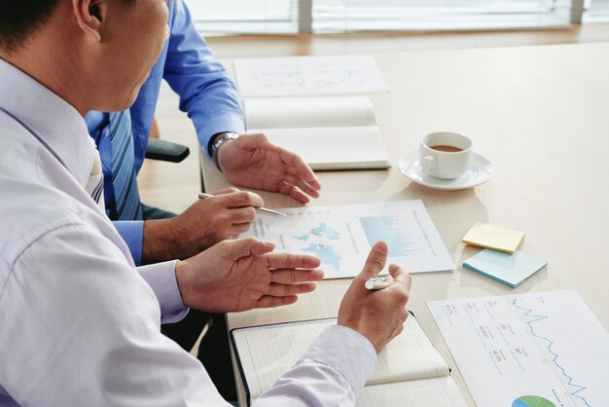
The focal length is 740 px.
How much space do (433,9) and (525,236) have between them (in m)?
3.06

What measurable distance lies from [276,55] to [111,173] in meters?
2.22

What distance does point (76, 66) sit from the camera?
33.7 inches

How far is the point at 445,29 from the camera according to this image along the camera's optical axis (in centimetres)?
406

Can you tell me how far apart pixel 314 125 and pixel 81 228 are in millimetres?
924

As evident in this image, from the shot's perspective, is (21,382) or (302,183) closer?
(21,382)

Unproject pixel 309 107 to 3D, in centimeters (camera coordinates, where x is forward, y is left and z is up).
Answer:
(164, -1, 21)

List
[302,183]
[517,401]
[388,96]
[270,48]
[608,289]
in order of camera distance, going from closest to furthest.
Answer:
[517,401] < [608,289] < [302,183] < [388,96] < [270,48]

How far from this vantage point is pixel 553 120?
1.67m

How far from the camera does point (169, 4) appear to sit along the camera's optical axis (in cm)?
177

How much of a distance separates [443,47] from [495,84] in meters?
2.07

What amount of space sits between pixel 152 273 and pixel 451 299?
1.55ft

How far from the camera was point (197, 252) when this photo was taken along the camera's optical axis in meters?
1.33

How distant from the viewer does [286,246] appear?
1.25m

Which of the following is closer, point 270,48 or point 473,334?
point 473,334

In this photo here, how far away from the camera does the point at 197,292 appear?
3.82 ft

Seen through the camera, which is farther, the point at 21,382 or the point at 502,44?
the point at 502,44

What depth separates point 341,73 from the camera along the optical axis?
1892mm

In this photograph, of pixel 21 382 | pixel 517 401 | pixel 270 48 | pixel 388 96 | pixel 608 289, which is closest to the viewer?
pixel 21 382

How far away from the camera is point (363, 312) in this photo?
1.04 meters

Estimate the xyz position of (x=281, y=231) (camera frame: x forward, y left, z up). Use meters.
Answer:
(1.29, 0.04, -0.05)

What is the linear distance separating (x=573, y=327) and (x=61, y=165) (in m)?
0.74

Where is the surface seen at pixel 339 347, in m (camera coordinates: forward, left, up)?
(0.99, -0.05, -0.19)
